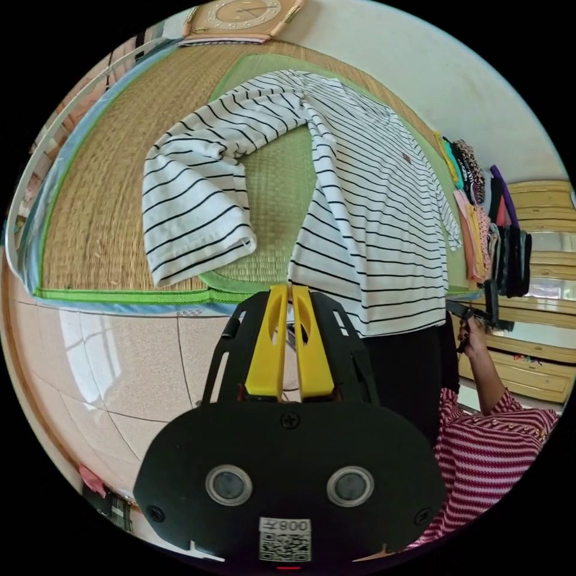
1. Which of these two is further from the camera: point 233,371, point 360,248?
point 360,248
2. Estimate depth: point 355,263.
approx. 212 mm
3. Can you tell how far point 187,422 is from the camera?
approx. 42 mm
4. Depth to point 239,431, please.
approx. 43 mm
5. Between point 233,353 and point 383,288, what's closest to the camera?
point 233,353
